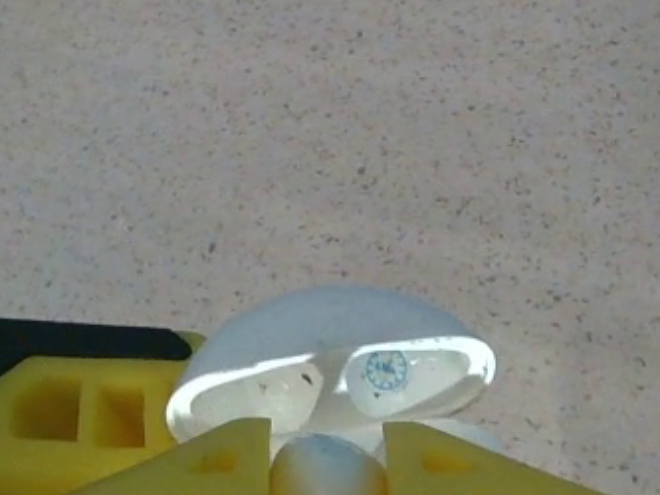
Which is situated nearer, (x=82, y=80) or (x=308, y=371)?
(x=308, y=371)

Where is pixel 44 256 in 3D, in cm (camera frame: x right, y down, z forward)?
(-15.7, 0.5, 42.6)

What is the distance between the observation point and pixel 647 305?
1.086ft

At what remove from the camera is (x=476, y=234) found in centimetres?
36.2

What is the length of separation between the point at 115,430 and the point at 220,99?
331 millimetres

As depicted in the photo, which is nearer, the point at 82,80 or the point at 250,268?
the point at 250,268

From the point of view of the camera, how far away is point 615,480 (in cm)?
31.2

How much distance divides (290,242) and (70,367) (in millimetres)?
267

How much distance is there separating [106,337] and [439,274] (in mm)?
250

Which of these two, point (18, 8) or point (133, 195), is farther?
point (18, 8)

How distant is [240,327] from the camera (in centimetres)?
11.1

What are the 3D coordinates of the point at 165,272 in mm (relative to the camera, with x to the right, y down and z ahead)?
(-85, 12, 401)

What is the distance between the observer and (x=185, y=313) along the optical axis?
38.9 cm

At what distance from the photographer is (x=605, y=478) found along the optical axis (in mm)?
313

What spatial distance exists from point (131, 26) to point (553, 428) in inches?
13.17

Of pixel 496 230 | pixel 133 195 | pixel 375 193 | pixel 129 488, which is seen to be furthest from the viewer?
pixel 133 195

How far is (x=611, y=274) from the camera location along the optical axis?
34.0 cm

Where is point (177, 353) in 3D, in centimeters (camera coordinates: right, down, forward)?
(-2.5, 1.7, 12.8)

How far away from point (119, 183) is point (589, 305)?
0.254m

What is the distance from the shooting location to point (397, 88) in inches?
15.83

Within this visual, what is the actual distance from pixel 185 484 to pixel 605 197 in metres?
0.311

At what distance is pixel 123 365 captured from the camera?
125mm

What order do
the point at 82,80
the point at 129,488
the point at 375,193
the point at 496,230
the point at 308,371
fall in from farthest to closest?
the point at 82,80
the point at 375,193
the point at 496,230
the point at 308,371
the point at 129,488
